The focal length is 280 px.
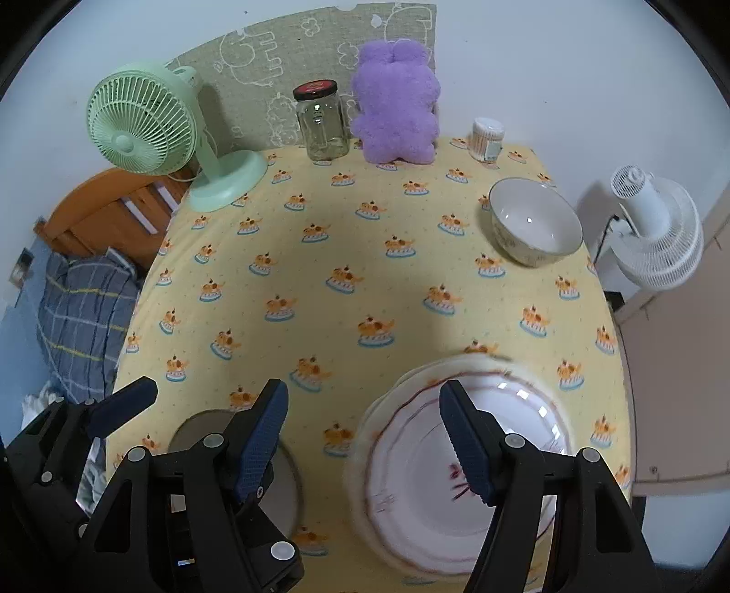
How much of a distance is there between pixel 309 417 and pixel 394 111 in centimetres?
42.4

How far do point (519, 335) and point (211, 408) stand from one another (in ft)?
1.172

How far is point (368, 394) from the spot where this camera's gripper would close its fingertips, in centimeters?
14.8

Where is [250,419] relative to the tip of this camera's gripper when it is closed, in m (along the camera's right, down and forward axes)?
(-0.040, 0.000, -0.043)

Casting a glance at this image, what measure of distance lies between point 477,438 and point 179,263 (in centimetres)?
46.1

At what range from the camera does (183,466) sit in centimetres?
6.6

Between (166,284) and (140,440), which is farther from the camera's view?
(166,284)

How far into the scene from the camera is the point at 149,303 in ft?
1.150

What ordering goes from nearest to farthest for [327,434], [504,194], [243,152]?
[327,434] → [504,194] → [243,152]

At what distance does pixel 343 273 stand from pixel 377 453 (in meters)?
0.209

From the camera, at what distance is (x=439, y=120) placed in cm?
43.5

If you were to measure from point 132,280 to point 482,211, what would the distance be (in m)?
1.056

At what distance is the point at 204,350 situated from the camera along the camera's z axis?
1.012 feet

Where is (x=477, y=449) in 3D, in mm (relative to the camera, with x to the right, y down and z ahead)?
(36, 43, 76)

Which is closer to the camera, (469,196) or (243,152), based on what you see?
(469,196)

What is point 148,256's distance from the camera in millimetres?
777

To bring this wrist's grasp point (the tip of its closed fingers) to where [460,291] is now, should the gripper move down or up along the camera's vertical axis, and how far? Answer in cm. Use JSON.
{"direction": "up", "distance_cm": 6.0}

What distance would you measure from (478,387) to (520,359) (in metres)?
0.089

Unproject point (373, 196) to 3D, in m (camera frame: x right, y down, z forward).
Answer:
(0.015, -0.170, 0.390)

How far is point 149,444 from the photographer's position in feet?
0.841

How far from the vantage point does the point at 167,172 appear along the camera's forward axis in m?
0.333

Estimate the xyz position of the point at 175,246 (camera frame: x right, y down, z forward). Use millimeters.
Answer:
(-322, -114, 396)

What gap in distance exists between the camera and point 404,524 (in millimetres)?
177

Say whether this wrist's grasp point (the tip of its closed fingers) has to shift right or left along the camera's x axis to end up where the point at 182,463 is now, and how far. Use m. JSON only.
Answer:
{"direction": "left", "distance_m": 0.059}

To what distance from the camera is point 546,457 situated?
68 mm

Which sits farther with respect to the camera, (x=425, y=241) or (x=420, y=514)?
(x=425, y=241)

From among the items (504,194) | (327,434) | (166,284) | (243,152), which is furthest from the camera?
(243,152)
